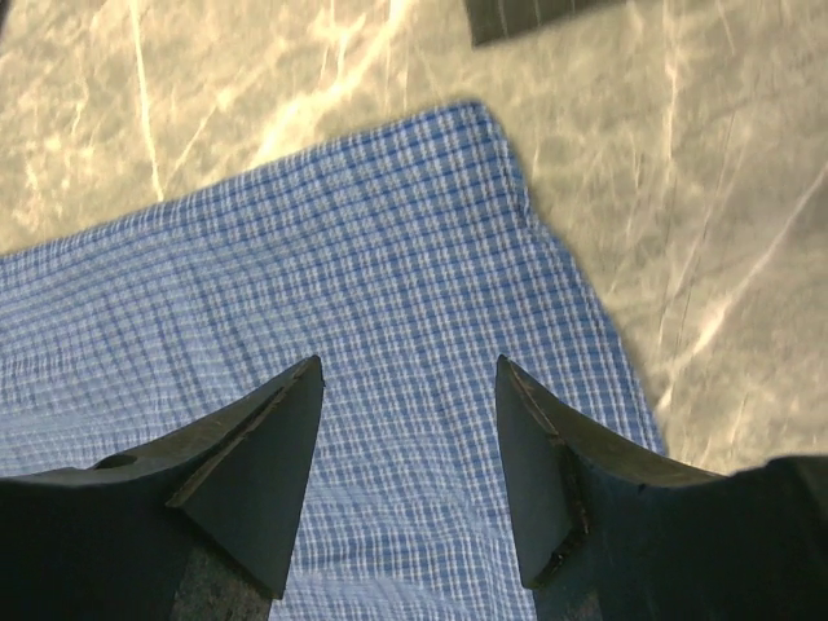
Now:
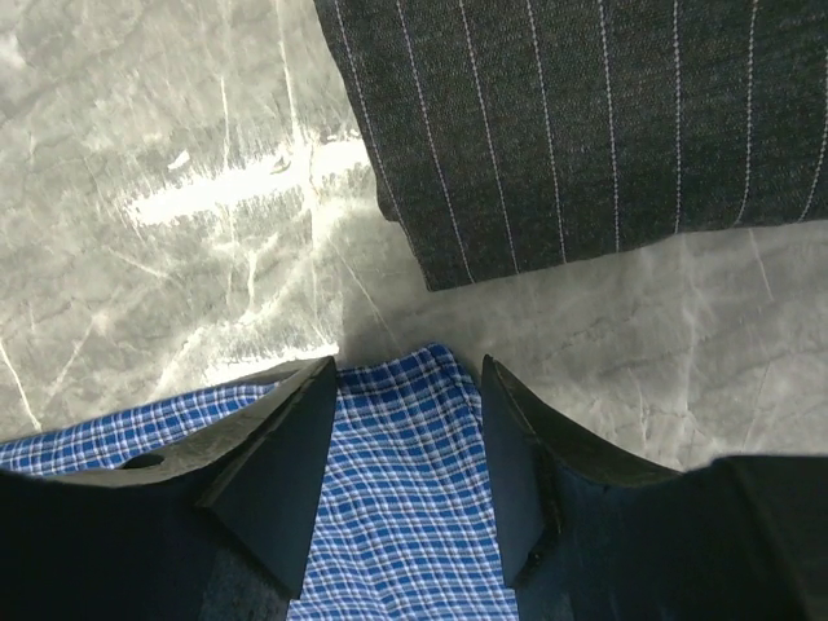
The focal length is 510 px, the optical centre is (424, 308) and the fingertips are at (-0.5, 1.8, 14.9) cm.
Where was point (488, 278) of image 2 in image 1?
[517, 31]
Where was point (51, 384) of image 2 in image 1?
[177, 158]
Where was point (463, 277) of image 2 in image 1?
[499, 26]
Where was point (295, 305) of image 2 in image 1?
[371, 76]
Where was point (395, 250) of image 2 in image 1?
[450, 24]
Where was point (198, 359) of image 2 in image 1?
[293, 128]
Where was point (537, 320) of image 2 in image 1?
[553, 79]
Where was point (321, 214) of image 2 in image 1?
out of view
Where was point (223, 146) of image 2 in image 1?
out of view
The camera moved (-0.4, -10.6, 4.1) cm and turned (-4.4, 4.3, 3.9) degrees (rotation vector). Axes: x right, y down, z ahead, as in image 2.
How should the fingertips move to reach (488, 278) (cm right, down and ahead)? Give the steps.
In image 1: (517, 31)
Lens distortion: small
Without the rotation = (517, 31) rotated by (4.4, -4.3, -3.9) degrees = (460, -24)
Disparity in y = -24 − 278 = -302 px
Pixels from centre = -24 − 308 = -332 px
Depth = (focal length × move down − pixels from centre × move ahead) ÷ disparity = (510 × (-10.6) − (-332) × 4.1) ÷ (-302) = (-5406 − (-1361.2)) ÷ (-302) = -4044.8 ÷ (-302) = 13.4 cm
Right of the camera = (x − centre x) × depth ÷ focal length = (488 − 424) × 13.4 ÷ 510 = 1.7 cm
Down from the camera = (y − centre y) × depth ÷ focal length = (278 − 308) × 13.4 ÷ 510 = -0.8 cm
Offset = (right, down, depth) − fingertips = (1.7, -0.8, 13.4) − (-0.5, 1.8, 14.9) = (2.2, -2.6, -1.5) cm
Is that point where the fingertips would close? no
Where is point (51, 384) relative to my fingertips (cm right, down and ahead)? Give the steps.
In image 1: (177, 158)
Lens distortion: small
Without the rotation = (177, 158) rotated by (4.4, -4.3, -3.9) degrees = (109, 127)
Disparity in y = 127 − 384 = -257 px
Pixels from centre = 127 − 308 = -181 px
Depth = (focal length × move down − pixels from centre × move ahead) ÷ disparity = (510 × (-10.6) − (-181) × 4.1) ÷ (-257) = (-5406 − (-742.1)) ÷ (-257) = -4663.9 ÷ (-257) = 18.1 cm
Right of the camera ≈ -13.4 cm
Down from the camera ≈ 2.8 cm
Offset = (right, down, depth) − fingertips = (-13.4, 2.8, 18.1) − (-0.5, 1.8, 14.9) = (-12.9, 1.0, 3.2) cm
Is that point where the fingertips would close? no
